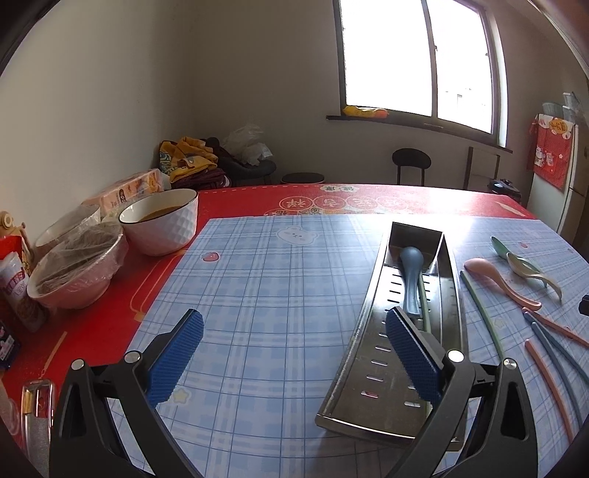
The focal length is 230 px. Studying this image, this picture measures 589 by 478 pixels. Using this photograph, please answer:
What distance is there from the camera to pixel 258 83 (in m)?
1.014

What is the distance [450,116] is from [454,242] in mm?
1503

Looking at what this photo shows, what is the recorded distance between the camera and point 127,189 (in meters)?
0.490

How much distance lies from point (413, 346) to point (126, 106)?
3.166 feet

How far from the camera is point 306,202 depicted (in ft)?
1.595

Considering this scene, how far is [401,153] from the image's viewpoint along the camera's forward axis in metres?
1.129

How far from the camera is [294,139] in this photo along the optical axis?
117.8 cm

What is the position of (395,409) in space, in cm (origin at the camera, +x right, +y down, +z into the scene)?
(7.8, 12.5, 12.6)

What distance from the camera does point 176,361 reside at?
7.5cm

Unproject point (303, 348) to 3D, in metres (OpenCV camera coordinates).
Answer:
(0.009, 0.091, 0.186)

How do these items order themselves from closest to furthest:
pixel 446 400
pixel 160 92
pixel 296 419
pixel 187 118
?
pixel 446 400
pixel 296 419
pixel 160 92
pixel 187 118

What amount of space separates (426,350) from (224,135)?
53.20 inches

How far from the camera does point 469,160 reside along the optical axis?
1.155 metres

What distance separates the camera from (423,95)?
3.578ft

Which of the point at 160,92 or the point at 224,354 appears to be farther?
the point at 160,92

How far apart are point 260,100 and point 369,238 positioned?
1.109 metres

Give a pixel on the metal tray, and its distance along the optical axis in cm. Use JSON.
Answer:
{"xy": [372, 331], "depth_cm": 19.4}

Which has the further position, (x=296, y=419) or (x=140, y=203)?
(x=140, y=203)
